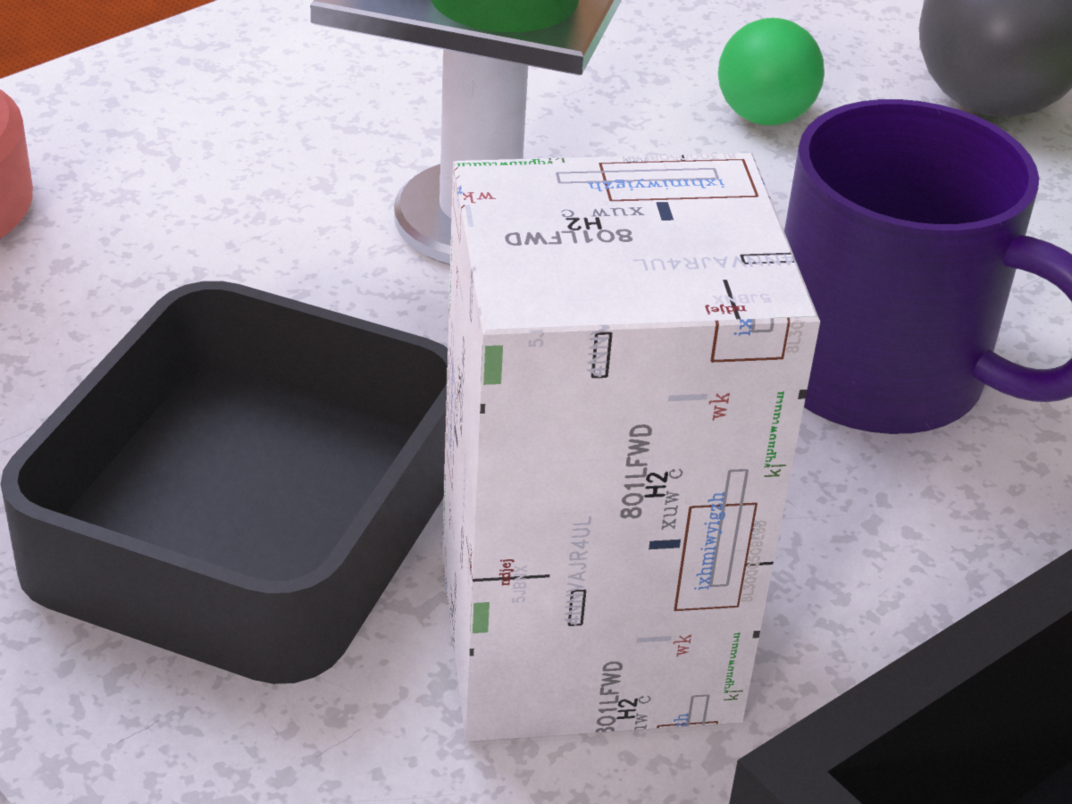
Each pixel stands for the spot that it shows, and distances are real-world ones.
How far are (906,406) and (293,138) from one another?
253mm

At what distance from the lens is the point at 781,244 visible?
1.339ft

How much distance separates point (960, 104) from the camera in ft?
2.300

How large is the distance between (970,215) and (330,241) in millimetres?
213

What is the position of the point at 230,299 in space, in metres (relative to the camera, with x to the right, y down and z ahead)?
(-0.091, -0.031, 0.548)

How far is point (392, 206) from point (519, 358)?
0.271 m

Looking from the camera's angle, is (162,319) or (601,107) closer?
(162,319)

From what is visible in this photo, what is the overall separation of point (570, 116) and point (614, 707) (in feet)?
0.979

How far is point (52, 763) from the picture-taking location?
1.485 ft

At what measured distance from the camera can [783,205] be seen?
65.8 centimetres

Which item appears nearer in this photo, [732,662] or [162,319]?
[732,662]

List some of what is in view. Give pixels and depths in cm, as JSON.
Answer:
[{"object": "box", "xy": [615, 437], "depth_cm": 40.3}, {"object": "ball", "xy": [771, 71], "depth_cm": 67.1}]

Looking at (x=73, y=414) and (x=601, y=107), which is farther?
(x=601, y=107)

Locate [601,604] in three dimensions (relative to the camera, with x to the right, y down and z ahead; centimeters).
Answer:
(1.6, 4.8, 43.7)

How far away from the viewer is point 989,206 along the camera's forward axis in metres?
0.570

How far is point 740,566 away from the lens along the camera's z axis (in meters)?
0.435

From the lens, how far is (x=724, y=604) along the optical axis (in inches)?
17.43

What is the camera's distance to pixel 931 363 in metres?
0.548
